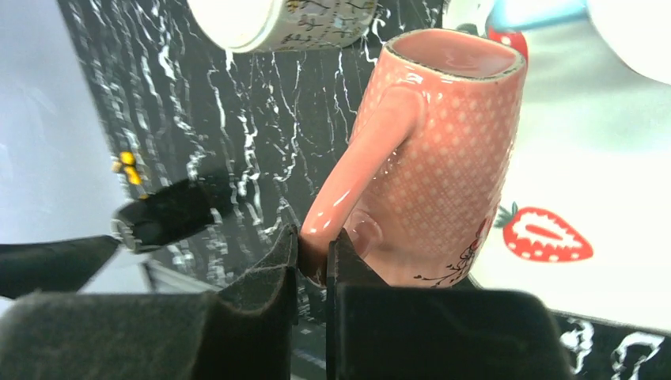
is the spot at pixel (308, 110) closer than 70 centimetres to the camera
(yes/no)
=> Yes.
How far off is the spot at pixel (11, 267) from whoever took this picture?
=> About 22.3 centimetres.
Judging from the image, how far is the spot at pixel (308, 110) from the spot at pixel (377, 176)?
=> About 22.9 centimetres.
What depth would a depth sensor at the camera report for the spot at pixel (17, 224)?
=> About 55.0 centimetres.
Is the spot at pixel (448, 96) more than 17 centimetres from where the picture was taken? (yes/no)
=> No.
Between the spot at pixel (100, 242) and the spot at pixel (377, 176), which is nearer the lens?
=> The spot at pixel (377, 176).
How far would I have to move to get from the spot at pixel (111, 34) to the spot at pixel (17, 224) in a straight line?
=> About 34.3 centimetres.
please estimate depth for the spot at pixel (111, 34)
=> About 49.9 centimetres.
